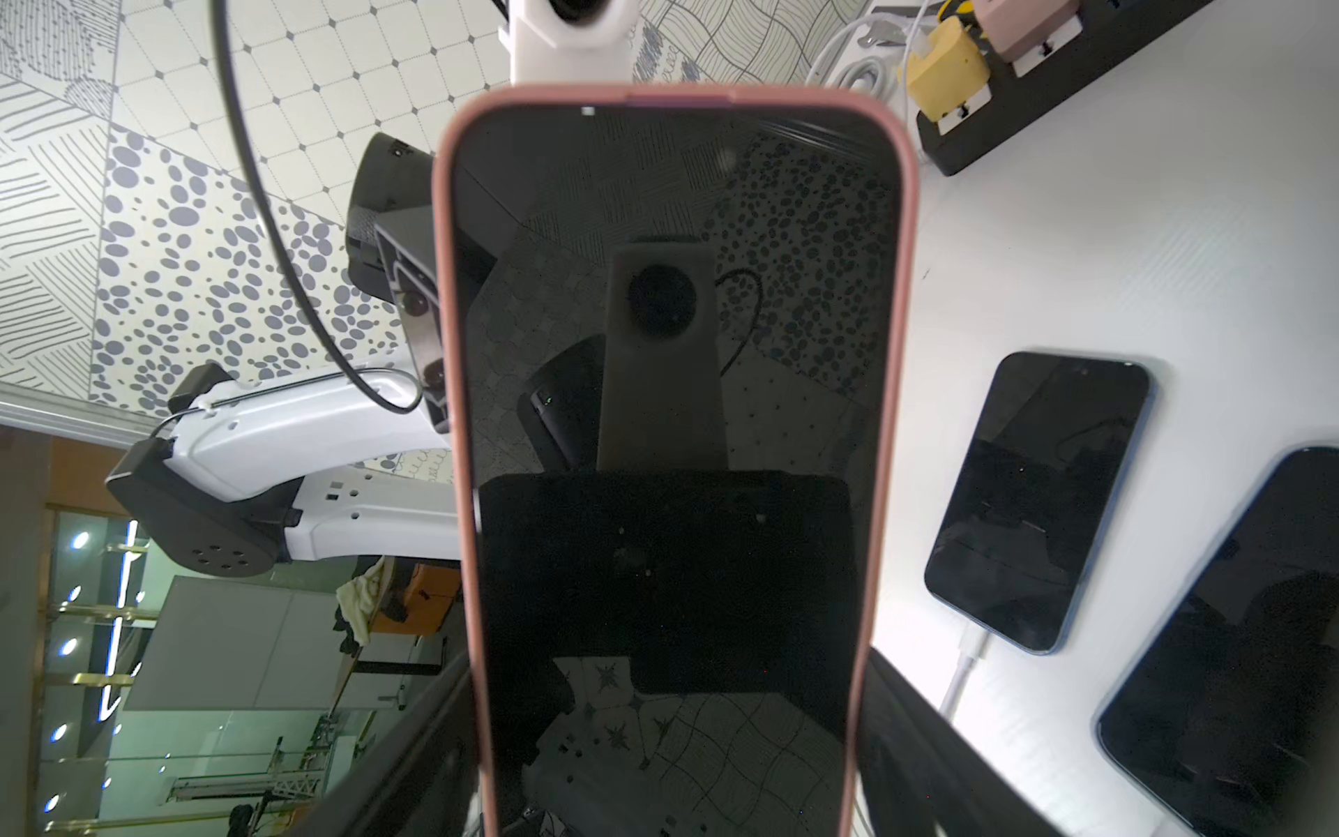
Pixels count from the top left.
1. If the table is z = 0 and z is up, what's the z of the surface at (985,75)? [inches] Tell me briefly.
Relative to the table, the height of the surface at (985,75) is 1.4 inches.
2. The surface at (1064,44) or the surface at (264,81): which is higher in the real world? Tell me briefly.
The one that's higher is the surface at (264,81).
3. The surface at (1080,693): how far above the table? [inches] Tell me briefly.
Measured up from the table, the surface at (1080,693) is at 0.0 inches.
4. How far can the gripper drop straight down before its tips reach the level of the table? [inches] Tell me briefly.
To bring its tips level with the table, the hand must descend 9.8 inches.
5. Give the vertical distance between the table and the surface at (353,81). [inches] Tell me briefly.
Measured up from the table, the surface at (353,81) is at 17.0 inches.
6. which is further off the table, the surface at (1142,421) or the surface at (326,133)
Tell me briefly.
The one that's higher is the surface at (326,133).
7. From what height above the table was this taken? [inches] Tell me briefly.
The lens's height over the table is 12.4 inches.
